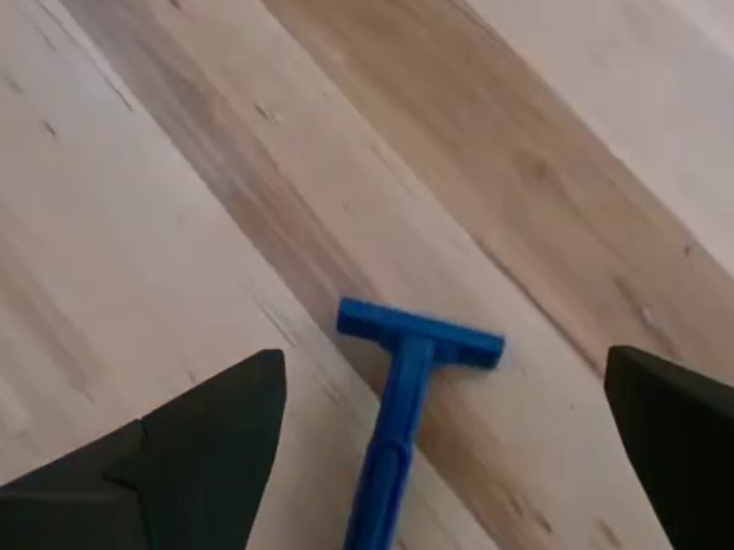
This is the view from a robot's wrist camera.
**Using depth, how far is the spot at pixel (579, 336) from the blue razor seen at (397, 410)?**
50 mm

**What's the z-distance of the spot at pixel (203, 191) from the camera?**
147 mm

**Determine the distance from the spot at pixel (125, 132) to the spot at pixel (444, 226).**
91 mm

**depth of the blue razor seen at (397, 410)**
121 mm

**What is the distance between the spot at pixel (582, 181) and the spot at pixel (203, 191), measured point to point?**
100 mm

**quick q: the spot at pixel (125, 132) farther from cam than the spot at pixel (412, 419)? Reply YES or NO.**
YES

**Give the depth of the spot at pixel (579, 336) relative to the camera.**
132 mm

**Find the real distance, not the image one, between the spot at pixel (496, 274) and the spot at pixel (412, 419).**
42 mm

